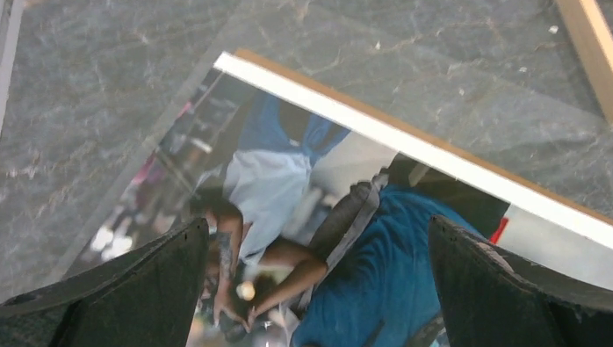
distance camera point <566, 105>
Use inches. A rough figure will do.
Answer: 12 in.
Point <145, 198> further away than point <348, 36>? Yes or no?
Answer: No.
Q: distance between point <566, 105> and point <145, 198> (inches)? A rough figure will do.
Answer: 13 in.
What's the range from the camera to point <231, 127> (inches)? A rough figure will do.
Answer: 12 in.
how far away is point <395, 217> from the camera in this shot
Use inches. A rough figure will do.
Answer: 11 in.
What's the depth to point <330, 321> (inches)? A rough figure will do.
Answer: 10 in.
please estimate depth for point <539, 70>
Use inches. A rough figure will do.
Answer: 12 in.
